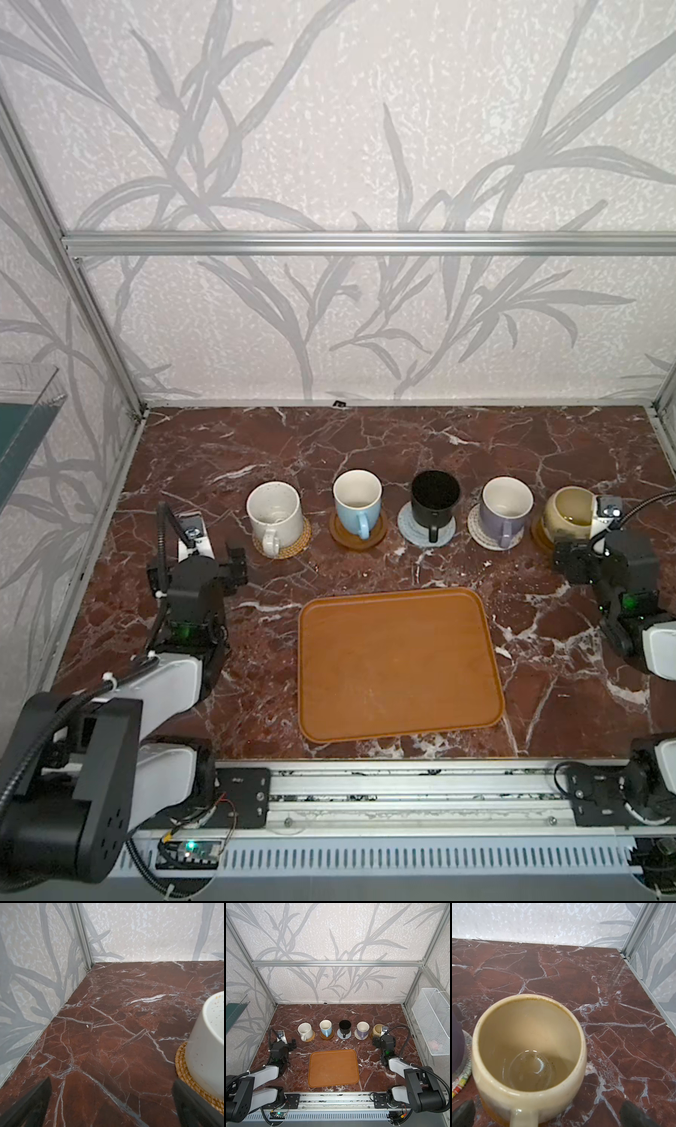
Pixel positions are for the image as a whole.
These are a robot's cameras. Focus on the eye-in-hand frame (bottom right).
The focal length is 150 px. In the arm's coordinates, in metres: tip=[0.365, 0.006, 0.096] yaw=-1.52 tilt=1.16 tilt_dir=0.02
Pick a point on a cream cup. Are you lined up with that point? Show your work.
Cream cup: pixel (529, 1045)
Where the gripper would land if it went straight down: (543, 1107)
Offset right in the picture ≈ -0.013 m
Offset up in the picture ≈ 0.078 m
Picture right, in the arm's axes = (cos(yaw), sin(yaw)) = (cos(-1.52), sin(-1.52)) = (0.051, -0.999)
Picture up, in the arm's axes = (-sin(yaw), cos(yaw)) = (0.999, 0.051)
Move = offset right × picture right + offset up × picture up = -0.013 × (0.051, -0.999) + 0.078 × (0.999, 0.051) = (0.077, 0.017) m
Target = tip + move = (0.365, 0.006) + (0.077, 0.017) = (0.442, 0.023) m
Distance to move = √(0.077² + 0.017²) = 0.079 m
Lined up (within 0.02 m)? 0.079 ≥ 0.02, so no
